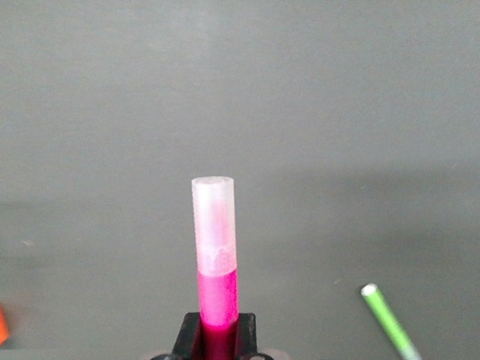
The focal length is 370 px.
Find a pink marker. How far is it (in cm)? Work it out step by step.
Pixel: (213, 191)
Endpoints: (200, 307), (237, 306)
Apparent size = √((237 - 200)² + (307 - 306)²) = 37 px
Real size ≈ 1.4 cm
Depth = focal length × real size / apparent size = 370 × 1.4 / 37 = 14.0 cm
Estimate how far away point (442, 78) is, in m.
0.38
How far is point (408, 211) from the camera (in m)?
0.43
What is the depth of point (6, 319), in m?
0.53
